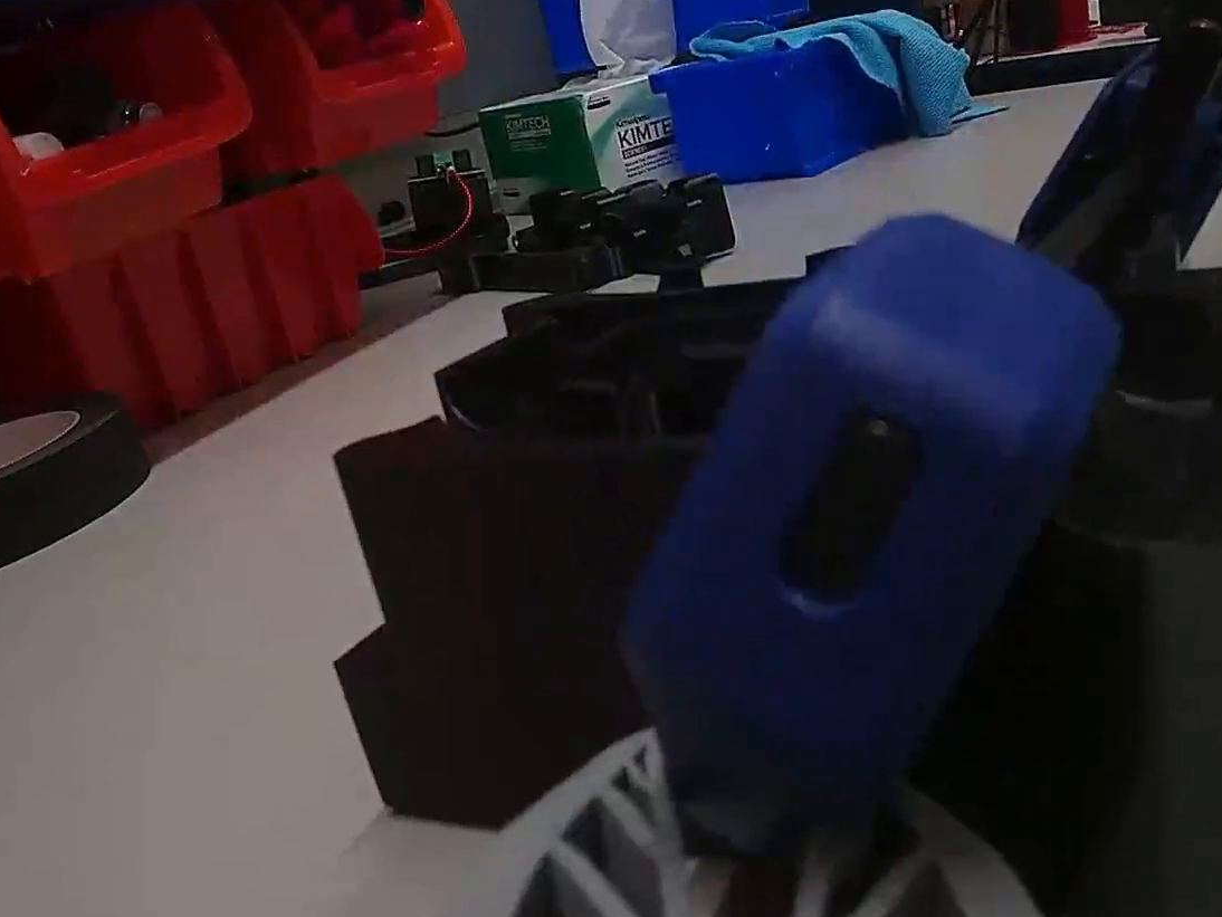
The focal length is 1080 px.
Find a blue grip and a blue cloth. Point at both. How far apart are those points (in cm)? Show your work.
Blue grip: at (851, 528), depth ≈ 8.1 cm
Blue cloth: at (900, 51), depth ≈ 69.5 cm
Offset in the image plane ≈ 29.2 cm
Depth offset = 69.5 - 8.1 = 61.4 cm
Total distance = sqrt(offset in the image plane^2 + depth offset^2) = sqrt(29.2^2 + 61.4^2) = 68.0 cm
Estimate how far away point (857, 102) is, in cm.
69.0
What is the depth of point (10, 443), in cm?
35.2
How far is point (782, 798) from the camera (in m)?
0.093
